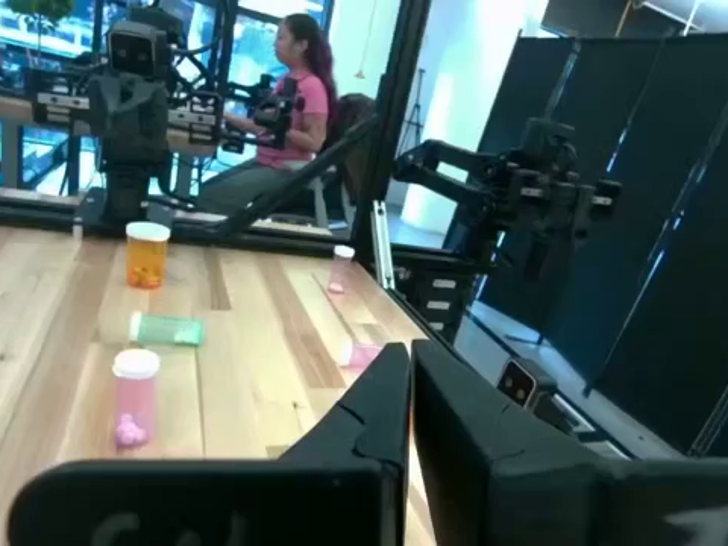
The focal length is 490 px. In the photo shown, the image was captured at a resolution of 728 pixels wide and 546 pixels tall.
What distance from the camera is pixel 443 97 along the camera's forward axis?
4.12 meters

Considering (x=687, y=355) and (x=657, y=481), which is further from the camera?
(x=687, y=355)

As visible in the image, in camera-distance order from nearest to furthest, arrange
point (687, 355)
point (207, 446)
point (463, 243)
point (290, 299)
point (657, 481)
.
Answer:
1. point (657, 481)
2. point (207, 446)
3. point (290, 299)
4. point (463, 243)
5. point (687, 355)

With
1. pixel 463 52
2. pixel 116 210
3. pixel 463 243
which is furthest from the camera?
pixel 463 52

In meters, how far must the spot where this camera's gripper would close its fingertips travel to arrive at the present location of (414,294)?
0.78

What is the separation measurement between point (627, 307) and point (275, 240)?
2.20 m

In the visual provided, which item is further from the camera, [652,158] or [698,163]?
[652,158]

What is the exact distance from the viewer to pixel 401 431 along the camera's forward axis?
66 millimetres

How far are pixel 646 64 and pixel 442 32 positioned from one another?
2.05m

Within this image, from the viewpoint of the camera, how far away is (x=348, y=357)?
0.51 metres

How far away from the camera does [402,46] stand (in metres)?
0.73

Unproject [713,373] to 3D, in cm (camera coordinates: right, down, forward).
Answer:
(145.8, 42.2, 203.2)

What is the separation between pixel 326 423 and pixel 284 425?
13.34 inches

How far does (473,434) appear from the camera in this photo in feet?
0.21

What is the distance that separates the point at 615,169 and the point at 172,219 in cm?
248.0

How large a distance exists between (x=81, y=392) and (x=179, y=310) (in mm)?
168

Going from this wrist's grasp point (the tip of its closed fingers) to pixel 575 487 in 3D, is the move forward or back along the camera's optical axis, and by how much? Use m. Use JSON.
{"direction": "back", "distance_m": 0.071}

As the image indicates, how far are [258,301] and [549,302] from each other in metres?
2.62

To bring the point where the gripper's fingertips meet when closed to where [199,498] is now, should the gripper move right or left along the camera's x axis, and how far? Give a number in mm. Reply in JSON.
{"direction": "left", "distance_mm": 22}

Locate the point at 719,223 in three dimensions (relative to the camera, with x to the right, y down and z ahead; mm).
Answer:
(1503, -208, 2066)

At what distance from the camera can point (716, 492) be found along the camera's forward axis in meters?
0.04

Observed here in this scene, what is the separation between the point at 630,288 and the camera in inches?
95.27

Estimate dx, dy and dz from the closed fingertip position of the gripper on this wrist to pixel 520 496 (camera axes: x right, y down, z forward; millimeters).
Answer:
(6, 2, -60)

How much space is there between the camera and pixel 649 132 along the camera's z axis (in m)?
2.41

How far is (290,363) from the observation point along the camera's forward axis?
1.561 ft

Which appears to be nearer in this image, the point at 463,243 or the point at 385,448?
the point at 385,448

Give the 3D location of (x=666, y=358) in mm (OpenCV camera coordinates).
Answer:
(1373, 390, 2216)
